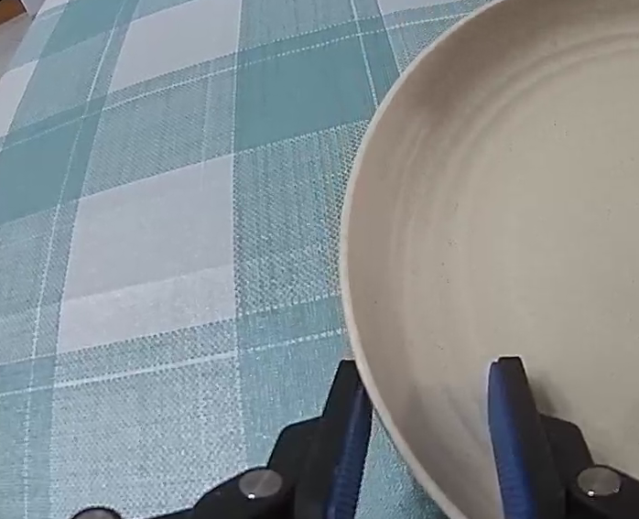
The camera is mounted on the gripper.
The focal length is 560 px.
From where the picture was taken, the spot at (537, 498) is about 7.1 cm away.
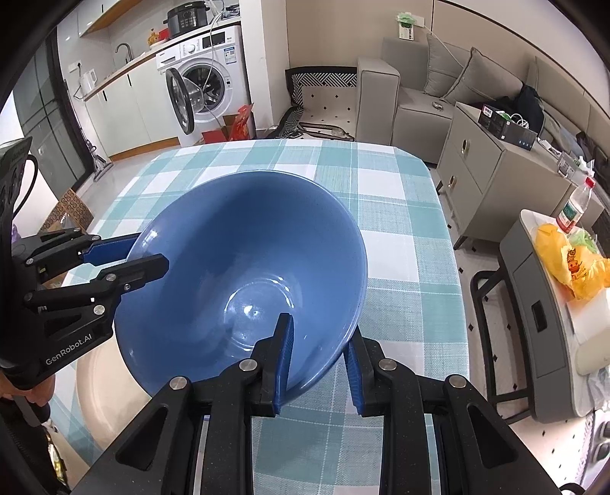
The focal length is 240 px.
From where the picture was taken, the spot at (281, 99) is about 133.2 cm away.
